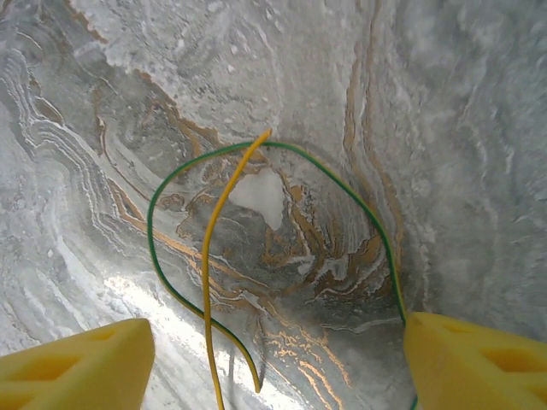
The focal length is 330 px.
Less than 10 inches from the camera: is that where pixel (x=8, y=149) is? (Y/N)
Y
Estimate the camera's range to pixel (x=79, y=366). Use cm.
6.6 centimetres, roughly.
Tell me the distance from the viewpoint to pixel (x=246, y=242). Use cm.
I'd say 11.9 centimetres.
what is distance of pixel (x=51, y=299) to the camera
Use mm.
Around 132 millimetres.
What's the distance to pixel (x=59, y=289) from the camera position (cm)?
About 13.2 centimetres.
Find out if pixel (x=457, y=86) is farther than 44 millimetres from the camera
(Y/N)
Y
